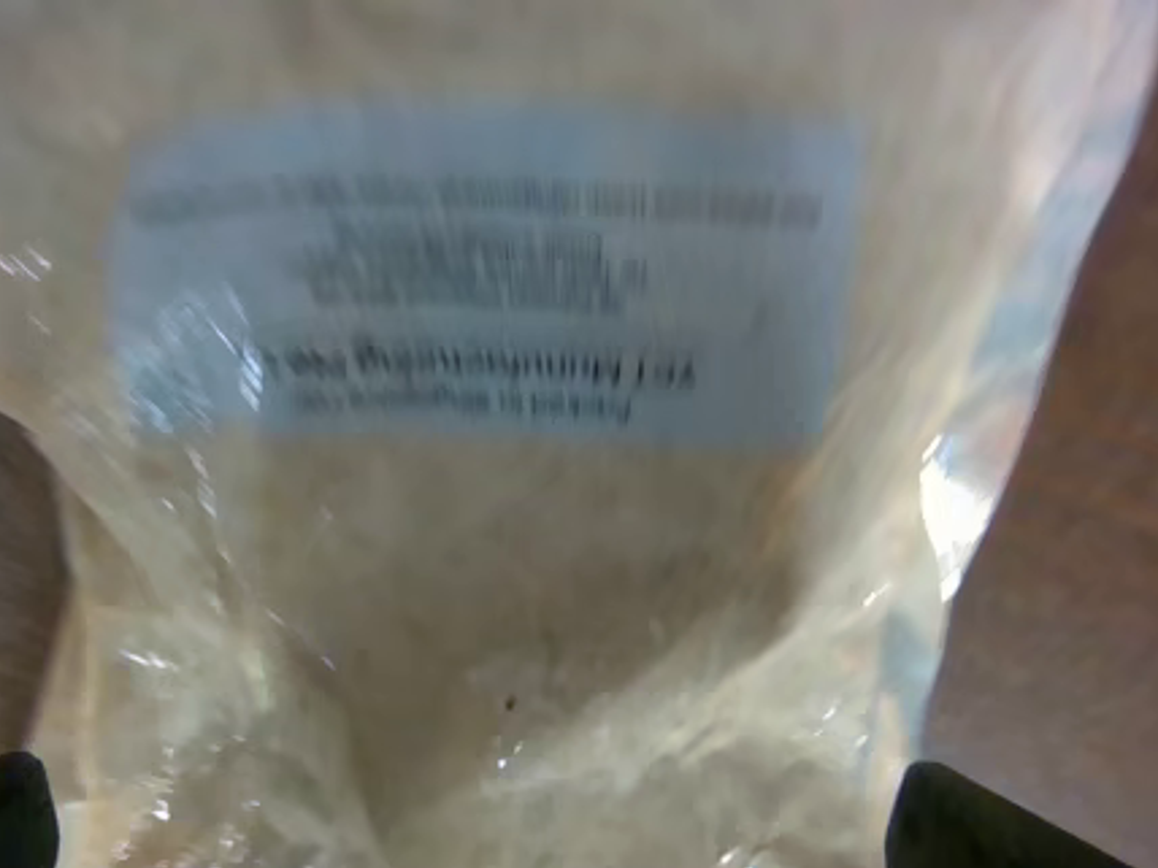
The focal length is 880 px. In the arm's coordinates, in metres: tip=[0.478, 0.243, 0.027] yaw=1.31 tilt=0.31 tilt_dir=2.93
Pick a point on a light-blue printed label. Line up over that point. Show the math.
Light-blue printed label: pixel (491, 277)
Spot straight below the gripper: (471, 700)
Error right in the image ≈ 0.003 m
Error up in the image ≈ 0.059 m
Image right, in the arm's axes = (cos(yaw), sin(yaw)) = (cos(1.31), sin(1.31)) = (0.258, 0.966)
Image up, in the arm's axes = (-sin(yaw), cos(yaw)) = (-0.966, 0.258)
Move = error right × image right + error up × image up = 0.003 × (0.258, 0.966) + 0.059 × (-0.966, 0.258) = (-0.056, 0.018) m
New position = tip + move = (0.478, 0.243) + (-0.056, 0.018) = (0.422, 0.261) m
Distance to move = √((-0.056)² + 0.018²) = 0.059 m
Already lined up (within 0.02 m)? 0.059 ≥ 0.02, so no
